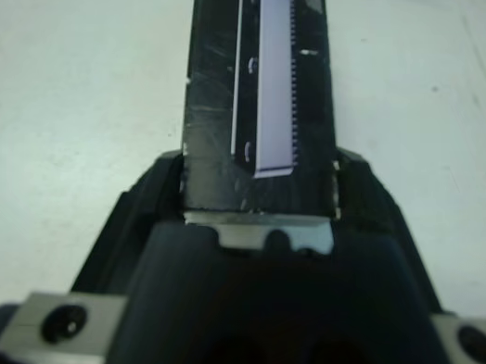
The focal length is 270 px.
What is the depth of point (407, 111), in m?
0.175
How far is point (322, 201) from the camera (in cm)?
9.7
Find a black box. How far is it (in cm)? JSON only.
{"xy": [260, 138], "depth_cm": 10.3}
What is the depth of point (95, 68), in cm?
15.5
